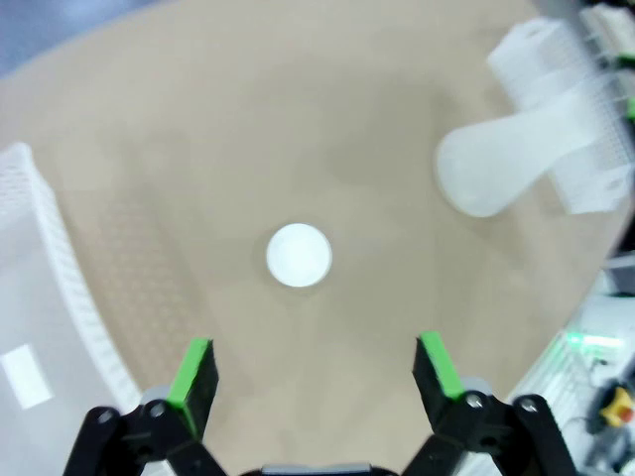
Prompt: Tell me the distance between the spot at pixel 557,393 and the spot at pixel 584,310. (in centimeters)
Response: 18.4 cm.

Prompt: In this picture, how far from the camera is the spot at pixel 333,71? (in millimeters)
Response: 352 mm.

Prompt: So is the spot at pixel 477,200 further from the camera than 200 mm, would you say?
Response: Yep.

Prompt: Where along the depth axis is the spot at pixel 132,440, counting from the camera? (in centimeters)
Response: 8.3 cm.

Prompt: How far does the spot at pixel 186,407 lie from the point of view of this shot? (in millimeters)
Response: 98 mm.

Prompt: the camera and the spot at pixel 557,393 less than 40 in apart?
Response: Yep.

